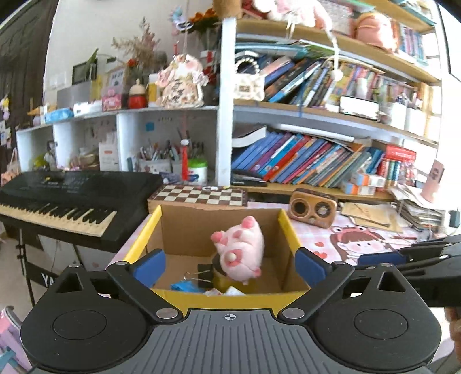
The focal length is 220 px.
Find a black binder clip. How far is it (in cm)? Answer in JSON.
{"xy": [203, 276], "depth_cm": 34.0}
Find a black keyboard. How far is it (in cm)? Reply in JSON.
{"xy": [66, 201], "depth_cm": 56.6}
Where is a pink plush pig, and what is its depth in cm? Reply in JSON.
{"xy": [243, 253], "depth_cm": 30.5}
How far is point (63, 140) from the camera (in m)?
0.778
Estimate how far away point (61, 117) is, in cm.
70.7
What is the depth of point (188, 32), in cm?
67.2
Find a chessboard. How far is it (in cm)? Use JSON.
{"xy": [199, 196], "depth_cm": 62.3}
